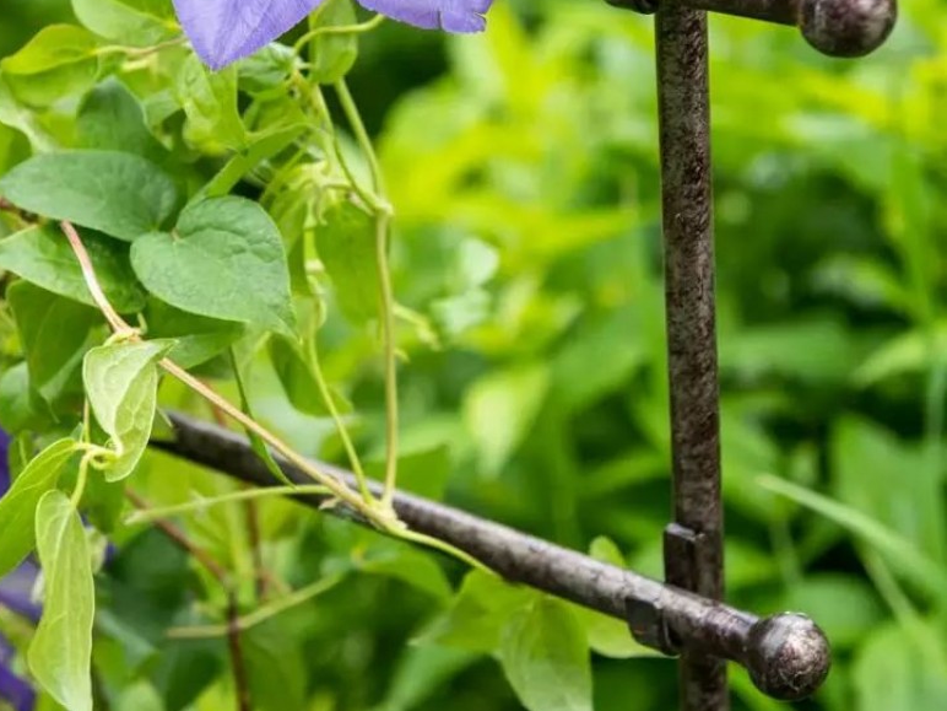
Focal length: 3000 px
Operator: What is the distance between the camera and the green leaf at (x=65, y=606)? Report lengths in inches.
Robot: 27.0 in.
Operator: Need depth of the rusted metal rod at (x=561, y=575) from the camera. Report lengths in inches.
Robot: 30.8 in.
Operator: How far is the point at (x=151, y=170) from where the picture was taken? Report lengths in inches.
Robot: 30.6 in.
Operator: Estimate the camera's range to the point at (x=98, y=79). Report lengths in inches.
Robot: 32.0 in.
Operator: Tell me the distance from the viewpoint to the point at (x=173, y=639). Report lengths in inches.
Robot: 35.9 in.
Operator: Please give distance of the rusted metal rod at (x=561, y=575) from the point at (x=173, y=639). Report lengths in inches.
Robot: 6.9 in.
